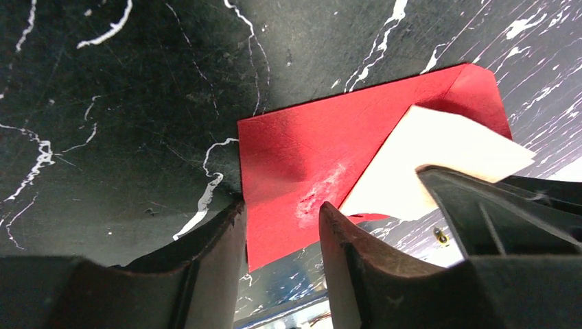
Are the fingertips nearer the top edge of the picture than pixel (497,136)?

no

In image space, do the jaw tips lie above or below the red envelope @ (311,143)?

below

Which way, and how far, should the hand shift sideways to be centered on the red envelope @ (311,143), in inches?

0.5 inches right

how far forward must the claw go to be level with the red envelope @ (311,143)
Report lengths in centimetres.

1.0 centimetres

